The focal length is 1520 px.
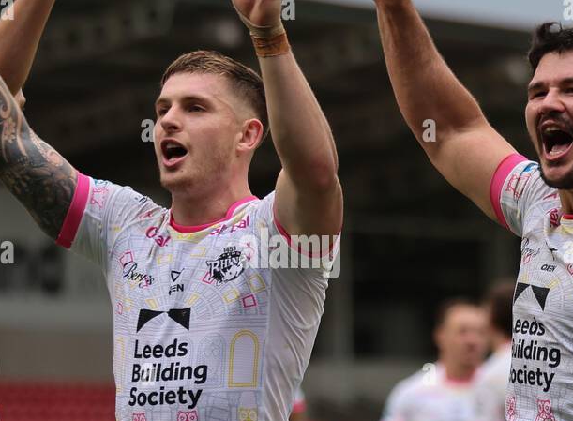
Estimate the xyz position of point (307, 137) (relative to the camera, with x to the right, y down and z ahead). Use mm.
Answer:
(53, -188, 3931)

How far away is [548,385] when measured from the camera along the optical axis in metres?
3.97

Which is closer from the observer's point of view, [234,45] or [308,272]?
[308,272]

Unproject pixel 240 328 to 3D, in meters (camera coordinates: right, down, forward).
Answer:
(-0.13, 0.33, 4.18)

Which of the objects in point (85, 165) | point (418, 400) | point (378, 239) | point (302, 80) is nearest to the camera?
point (302, 80)

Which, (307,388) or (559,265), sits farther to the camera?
(307,388)

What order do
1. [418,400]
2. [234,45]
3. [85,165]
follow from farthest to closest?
[85,165]
[234,45]
[418,400]

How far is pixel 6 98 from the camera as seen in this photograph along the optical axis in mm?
4206

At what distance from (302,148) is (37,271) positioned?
72.5 ft

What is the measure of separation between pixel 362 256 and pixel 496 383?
20.9 metres

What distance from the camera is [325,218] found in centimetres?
402

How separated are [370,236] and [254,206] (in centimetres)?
2638

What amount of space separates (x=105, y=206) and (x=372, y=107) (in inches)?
793

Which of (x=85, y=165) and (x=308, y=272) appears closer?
(x=308, y=272)

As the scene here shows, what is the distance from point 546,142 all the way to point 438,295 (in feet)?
91.2

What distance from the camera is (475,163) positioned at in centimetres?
455

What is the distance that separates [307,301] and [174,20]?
15995mm

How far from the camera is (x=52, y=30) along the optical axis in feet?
64.7

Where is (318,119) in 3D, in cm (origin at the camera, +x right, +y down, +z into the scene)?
(8, -24, 398)

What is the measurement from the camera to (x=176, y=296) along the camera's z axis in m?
4.26

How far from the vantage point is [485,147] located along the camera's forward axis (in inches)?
180

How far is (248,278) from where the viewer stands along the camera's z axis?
422 cm

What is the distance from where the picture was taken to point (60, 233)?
450 cm
